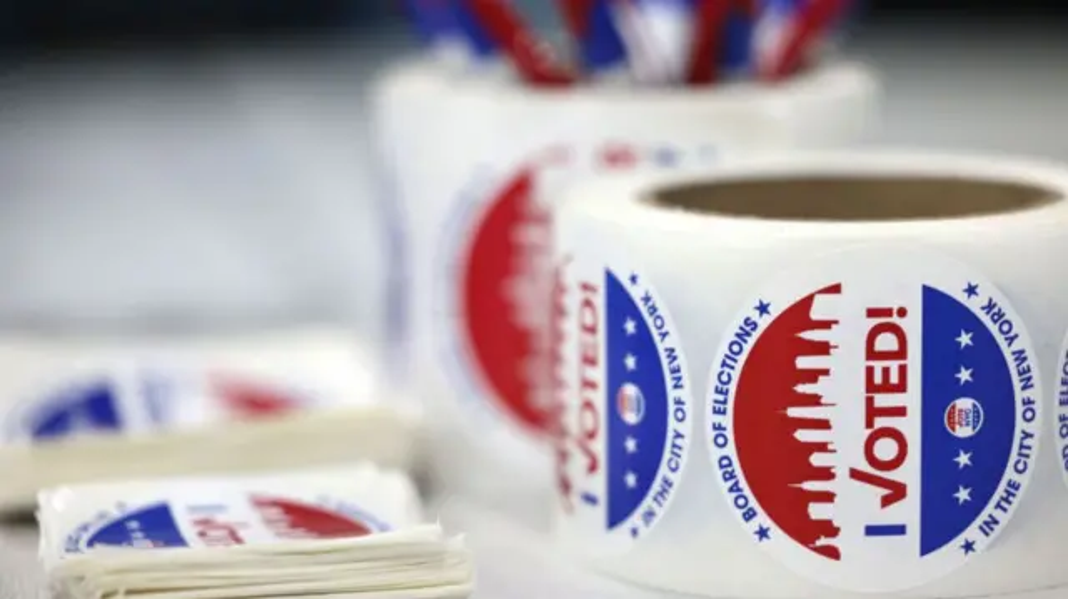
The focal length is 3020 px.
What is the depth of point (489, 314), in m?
0.545
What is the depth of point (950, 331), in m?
0.451
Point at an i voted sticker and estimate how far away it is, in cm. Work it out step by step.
Position in the image: (221, 523)
Opposite edges: (67, 539), (381, 523)
Size in pixels = √((381 - 67)² + (539 - 523)²) = 314 px
Real size ≈ 5.0 cm
Distance = focal length · real size / size in pixels = 3020 · 5.0 / 314 = 48.1 cm
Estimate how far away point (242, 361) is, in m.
0.597
